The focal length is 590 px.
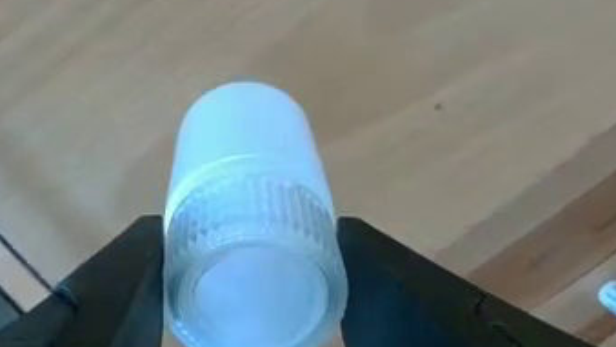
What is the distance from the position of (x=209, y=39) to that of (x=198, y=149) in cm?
4.9

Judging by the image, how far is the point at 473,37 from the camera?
16.7 cm

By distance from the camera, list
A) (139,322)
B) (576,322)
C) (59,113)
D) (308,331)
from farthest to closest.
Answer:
(576,322), (59,113), (308,331), (139,322)

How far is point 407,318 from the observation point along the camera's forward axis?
0.080 metres

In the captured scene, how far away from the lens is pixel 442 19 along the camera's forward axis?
164mm

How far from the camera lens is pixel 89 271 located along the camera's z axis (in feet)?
0.252

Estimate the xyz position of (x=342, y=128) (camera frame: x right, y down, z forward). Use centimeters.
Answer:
(0.9, -1.3, 16.8)

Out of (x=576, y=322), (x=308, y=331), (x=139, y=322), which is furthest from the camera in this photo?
(x=576, y=322)

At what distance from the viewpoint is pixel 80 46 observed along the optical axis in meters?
0.149

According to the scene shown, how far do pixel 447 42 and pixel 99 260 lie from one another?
0.118 metres

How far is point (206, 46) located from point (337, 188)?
2.15 inches

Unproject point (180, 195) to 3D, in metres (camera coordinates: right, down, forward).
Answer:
(-0.023, 0.004, 0.106)

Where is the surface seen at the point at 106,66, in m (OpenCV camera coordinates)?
(-0.055, -0.029, 0.152)

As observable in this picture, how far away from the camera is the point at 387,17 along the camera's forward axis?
0.529 feet

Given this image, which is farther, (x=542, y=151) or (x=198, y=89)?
(x=542, y=151)

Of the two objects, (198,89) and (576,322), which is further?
(576,322)

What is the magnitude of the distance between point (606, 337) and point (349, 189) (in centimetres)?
28.1

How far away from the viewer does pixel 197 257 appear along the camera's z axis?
9.2 centimetres

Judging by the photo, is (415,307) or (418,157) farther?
(418,157)

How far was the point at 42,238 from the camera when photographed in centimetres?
16.2

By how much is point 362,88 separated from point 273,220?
7.9 cm

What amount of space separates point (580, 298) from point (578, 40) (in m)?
0.245

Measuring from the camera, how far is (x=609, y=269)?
1.223 feet
